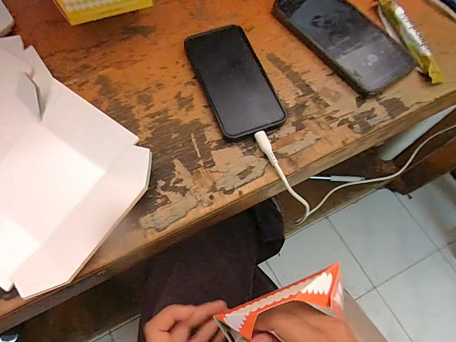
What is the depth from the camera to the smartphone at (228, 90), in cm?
31.8
